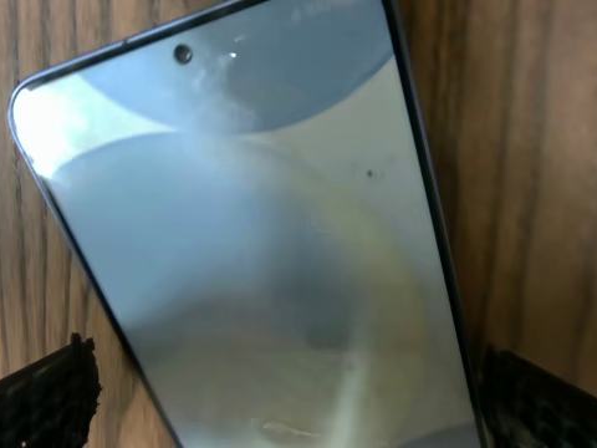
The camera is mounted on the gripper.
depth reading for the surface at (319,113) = 0.076 metres
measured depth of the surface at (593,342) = 0.099 metres
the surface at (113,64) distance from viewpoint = 0.073 metres
